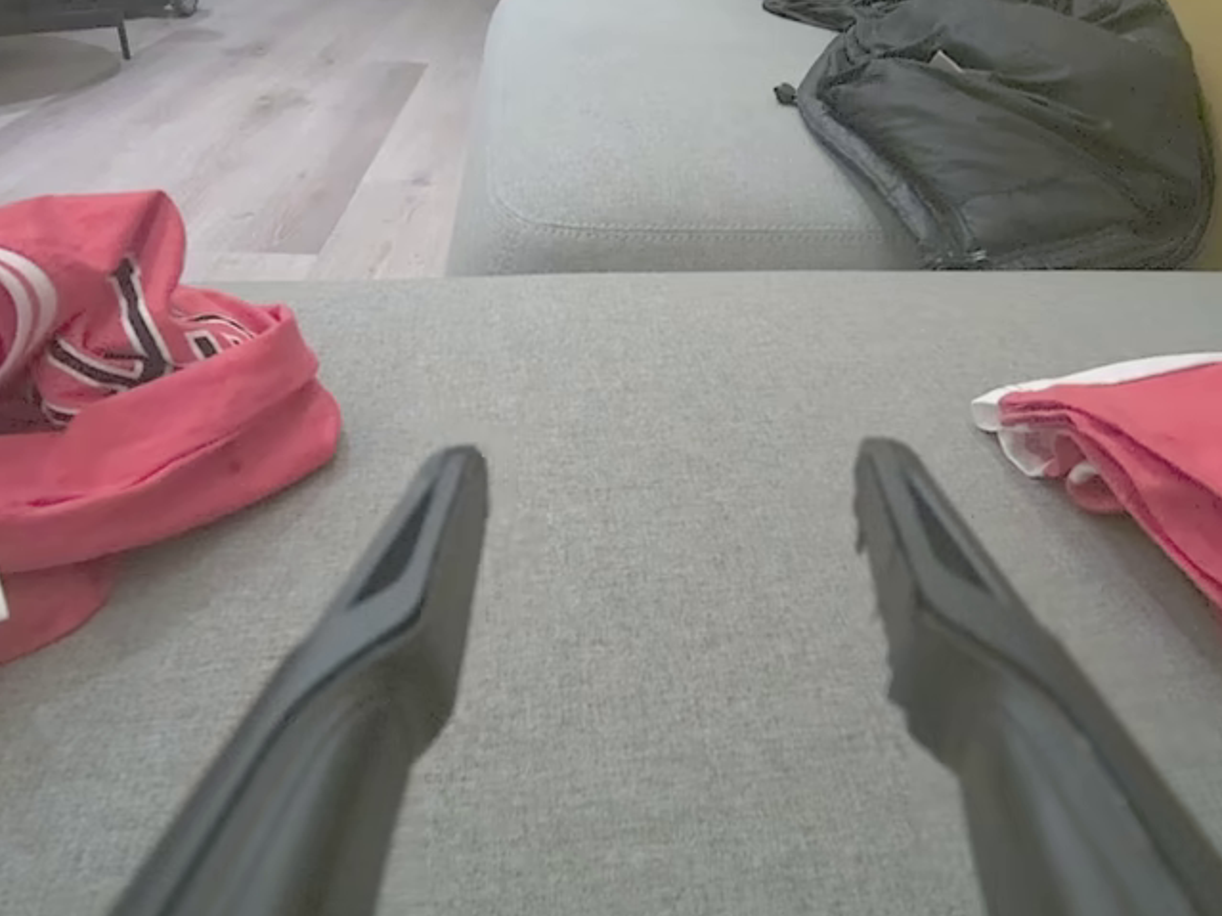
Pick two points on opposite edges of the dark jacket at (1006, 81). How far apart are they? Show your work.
Real size ≈ 31.8 cm
Edge pixels: (780, 91), (1193, 74)
Size in pixels = √((1193 - 780)² + (91 - 74)²) = 413 px
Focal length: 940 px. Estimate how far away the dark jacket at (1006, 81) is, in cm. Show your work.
Distance = focal length × real size / size in pixels = 940 × 31.8 / 413 = 72.4 cm
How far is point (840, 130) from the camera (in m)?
0.71
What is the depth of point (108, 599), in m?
0.27
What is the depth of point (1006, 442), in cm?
33.8
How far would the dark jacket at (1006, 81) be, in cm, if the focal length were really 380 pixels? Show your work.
Distance = focal length × real size / size in pixels = 380 × 31.8 / 413 = 29.3 cm
